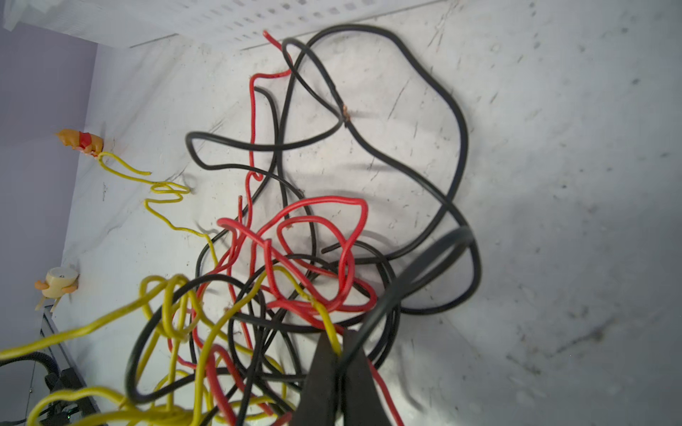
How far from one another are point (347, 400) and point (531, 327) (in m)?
0.07

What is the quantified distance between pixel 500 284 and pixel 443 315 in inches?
1.02

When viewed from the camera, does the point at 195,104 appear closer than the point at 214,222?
No

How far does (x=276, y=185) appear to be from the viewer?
16.6cm

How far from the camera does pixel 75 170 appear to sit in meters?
0.48

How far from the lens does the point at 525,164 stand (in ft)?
0.31

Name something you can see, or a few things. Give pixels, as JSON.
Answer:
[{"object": "yellow strand", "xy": [325, 317]}]

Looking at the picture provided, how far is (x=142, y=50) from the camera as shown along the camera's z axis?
324 mm

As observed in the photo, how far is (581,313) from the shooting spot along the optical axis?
0.08 metres

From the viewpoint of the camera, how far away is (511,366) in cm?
9.1

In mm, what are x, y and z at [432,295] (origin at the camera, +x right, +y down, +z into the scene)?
(43, 38, 108)

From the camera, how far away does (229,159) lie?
19.7 centimetres

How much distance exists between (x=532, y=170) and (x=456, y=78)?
51 mm

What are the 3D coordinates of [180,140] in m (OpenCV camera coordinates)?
(-0.160, -0.063, 0.244)

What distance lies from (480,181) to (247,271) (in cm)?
15.5

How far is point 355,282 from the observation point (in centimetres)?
12.4

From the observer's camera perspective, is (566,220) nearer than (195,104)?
Yes
